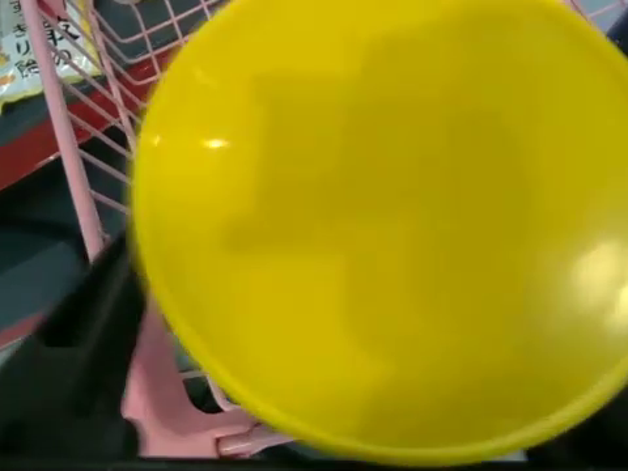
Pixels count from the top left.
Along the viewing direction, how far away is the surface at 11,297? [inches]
32.5 in

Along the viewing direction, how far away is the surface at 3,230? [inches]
33.2 in

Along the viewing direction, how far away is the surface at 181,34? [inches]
14.8 in

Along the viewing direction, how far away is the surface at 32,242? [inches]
32.6 in

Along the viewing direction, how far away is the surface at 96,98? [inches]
16.3 in

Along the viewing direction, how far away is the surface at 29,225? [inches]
32.8 in

